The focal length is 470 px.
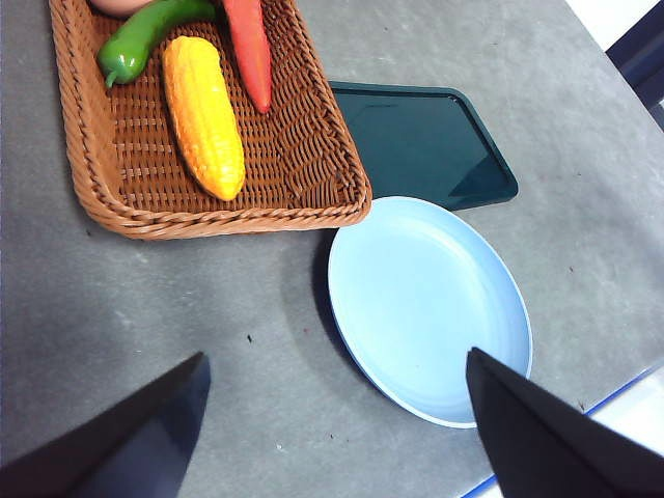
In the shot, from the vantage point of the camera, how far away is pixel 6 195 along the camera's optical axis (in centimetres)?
29.9

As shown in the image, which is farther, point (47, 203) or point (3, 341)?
point (47, 203)

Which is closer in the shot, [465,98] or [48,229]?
[48,229]

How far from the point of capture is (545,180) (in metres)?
0.616

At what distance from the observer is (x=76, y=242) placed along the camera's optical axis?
0.305 m

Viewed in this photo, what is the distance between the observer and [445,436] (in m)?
0.362

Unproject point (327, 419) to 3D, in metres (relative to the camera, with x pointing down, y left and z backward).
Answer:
(0.117, 0.009, -0.325)

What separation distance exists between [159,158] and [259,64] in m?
0.126

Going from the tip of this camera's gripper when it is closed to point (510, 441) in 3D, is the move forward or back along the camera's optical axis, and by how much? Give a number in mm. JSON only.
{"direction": "back", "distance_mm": 27}

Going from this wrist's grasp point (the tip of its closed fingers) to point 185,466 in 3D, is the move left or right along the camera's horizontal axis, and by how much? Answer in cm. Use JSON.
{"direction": "left", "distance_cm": 3.6}

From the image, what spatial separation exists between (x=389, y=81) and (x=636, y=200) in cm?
43.2

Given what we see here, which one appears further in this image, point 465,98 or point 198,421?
point 465,98

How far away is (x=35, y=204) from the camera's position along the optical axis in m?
0.304

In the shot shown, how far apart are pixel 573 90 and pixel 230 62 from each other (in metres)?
0.620

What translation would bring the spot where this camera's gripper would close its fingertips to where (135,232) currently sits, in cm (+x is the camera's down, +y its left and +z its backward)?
(-3.9, 11.3, -13.7)

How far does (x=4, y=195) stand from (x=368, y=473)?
0.976 feet

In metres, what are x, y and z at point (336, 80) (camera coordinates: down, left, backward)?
(-0.183, 0.003, -0.512)

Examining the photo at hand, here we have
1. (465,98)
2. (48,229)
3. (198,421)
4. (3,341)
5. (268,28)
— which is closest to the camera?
(198,421)

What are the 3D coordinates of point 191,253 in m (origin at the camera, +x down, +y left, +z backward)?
(0.003, 0.106, -0.338)

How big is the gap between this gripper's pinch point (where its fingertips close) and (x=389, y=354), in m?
0.256

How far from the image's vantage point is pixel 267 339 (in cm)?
33.3

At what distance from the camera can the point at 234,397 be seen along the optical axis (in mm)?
304

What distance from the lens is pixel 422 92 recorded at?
56.8 centimetres

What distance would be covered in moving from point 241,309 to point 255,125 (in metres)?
0.169

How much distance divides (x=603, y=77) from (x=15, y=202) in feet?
3.174

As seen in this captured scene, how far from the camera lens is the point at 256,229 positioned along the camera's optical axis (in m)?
0.301

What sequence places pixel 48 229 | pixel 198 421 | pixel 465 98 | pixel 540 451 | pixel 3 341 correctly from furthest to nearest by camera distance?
pixel 465 98 → pixel 48 229 → pixel 3 341 → pixel 198 421 → pixel 540 451
